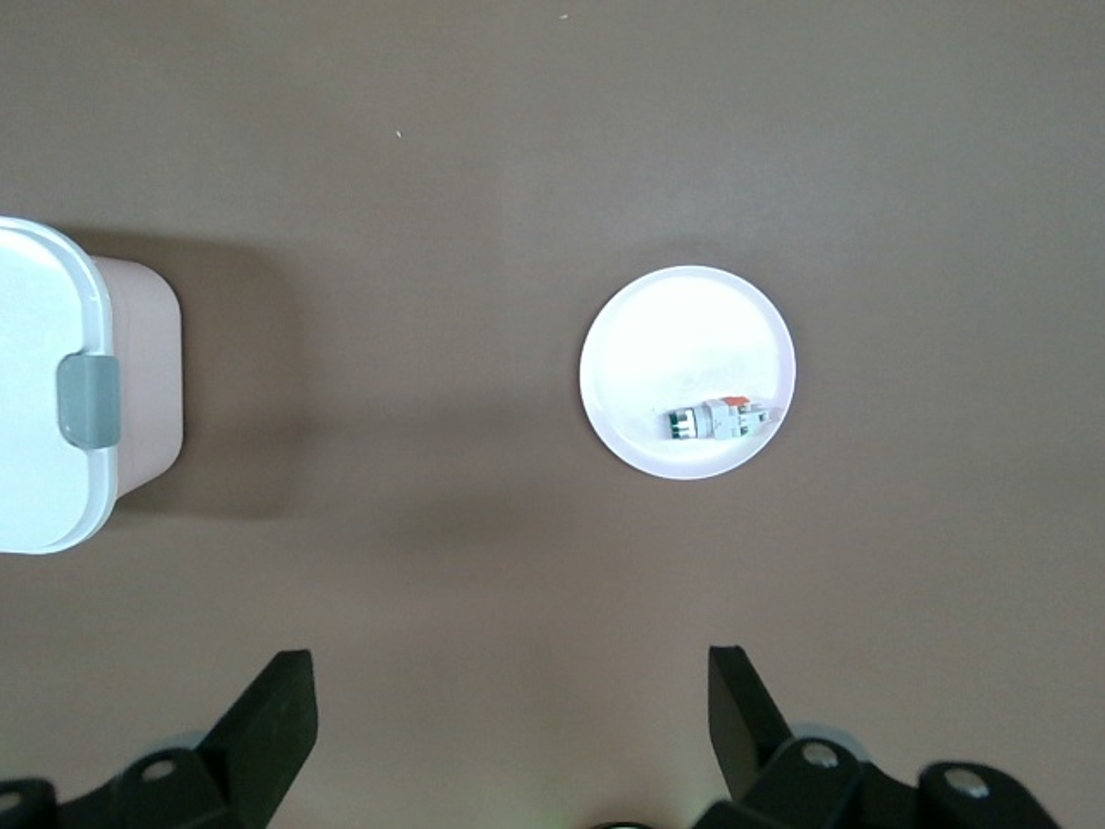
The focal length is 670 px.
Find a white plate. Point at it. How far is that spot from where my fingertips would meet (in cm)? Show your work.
Where the fingertips would meet: at (512, 660), depth ≈ 16.4 cm
White plate: at (688, 335), depth ≈ 58.3 cm
Ahead = object depth - fingertip depth = 58.3 - 16.4 = 41.9 cm
Right of the fingertips ≈ 12.6 cm
Down from the fingertips ≈ -13.1 cm
Distance = sqrt(ahead^2 + right^2 + down^2) = sqrt(41.9^2 + 12.6^2 + (-13.1)^2) = 45.7 cm
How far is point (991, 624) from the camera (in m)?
0.621
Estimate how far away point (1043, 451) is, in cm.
59.0
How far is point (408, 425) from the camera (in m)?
0.610
